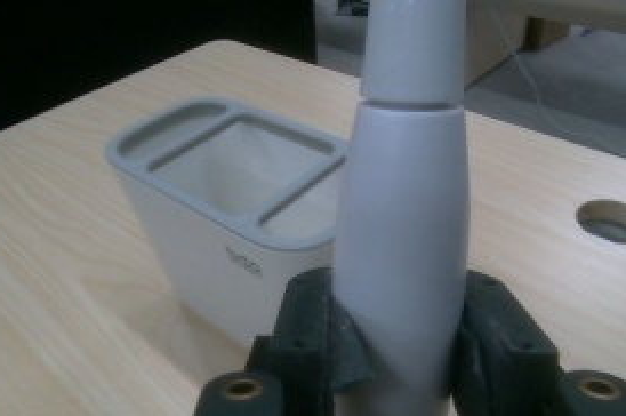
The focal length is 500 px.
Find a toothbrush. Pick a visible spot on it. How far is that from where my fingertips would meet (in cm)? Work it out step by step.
Where the fingertips would meet: pixel (383, 303), depth: about 11.2 cm
Toothbrush: pixel (400, 275), depth: about 8.2 cm
Forward = object depth - fingertip depth = 8.2 - 11.2 = -3.0 cm
Right of the fingertips: about 0.1 cm
Down from the fingertips: about -0.6 cm
Distance = sqrt(forward^2 + right^2 + down^2) = sqrt((-3.0)^2 + 0.1^2 + (-0.6)^2) = 3.1 cm
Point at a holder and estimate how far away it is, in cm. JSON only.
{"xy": [225, 225], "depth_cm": 20.3}
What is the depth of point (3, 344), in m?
0.315
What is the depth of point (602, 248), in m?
0.341
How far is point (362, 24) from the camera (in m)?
2.415
